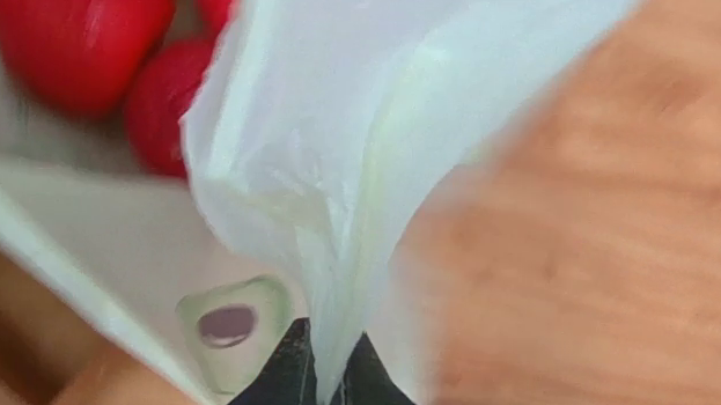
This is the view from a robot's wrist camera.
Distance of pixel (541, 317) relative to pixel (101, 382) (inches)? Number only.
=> 8.7
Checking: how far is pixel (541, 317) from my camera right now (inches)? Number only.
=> 15.3
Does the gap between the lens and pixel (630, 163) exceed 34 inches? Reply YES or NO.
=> NO
